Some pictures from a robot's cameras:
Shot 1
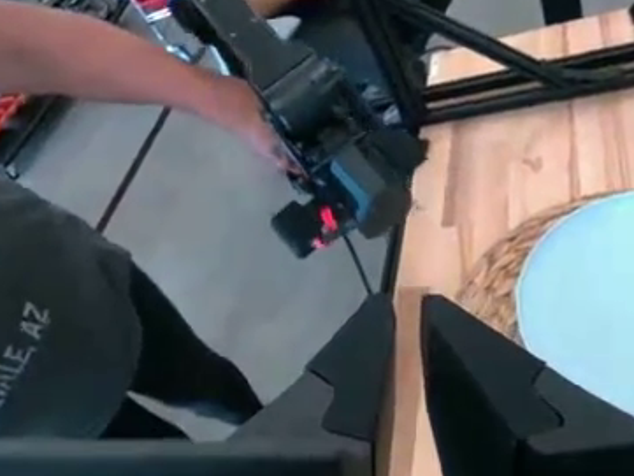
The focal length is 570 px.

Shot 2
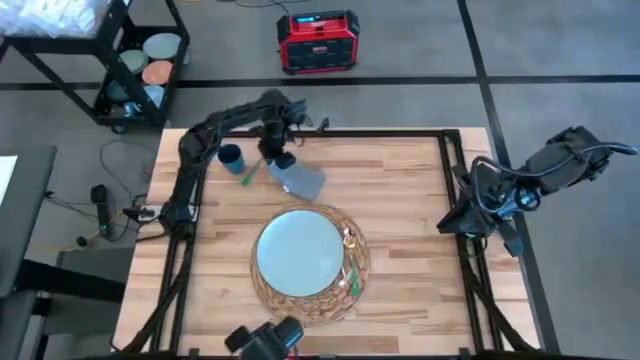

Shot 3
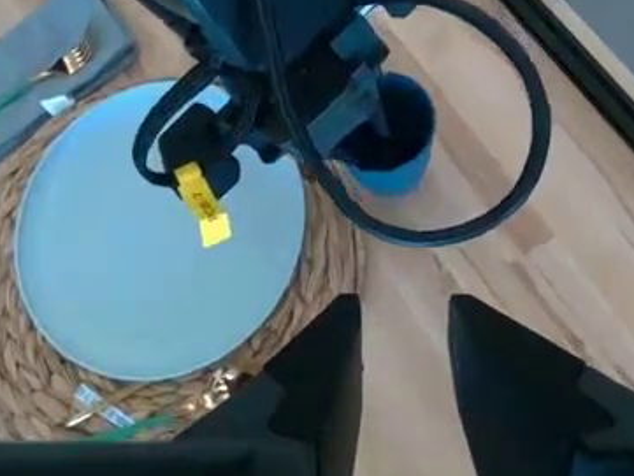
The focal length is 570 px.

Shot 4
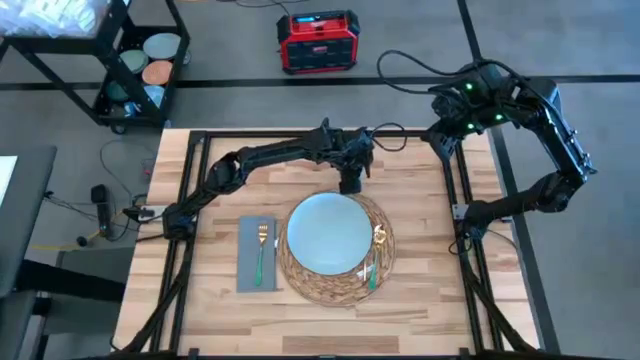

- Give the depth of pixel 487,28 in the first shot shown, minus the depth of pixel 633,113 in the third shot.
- 1.91 metres
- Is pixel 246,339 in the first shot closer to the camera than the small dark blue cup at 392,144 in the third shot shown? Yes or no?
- No
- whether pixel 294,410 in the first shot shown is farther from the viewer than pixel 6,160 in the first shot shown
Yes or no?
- No
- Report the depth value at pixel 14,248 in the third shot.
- 0.53 metres
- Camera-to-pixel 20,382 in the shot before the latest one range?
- 0.52 metres
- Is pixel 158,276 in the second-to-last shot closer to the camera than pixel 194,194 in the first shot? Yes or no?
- Yes
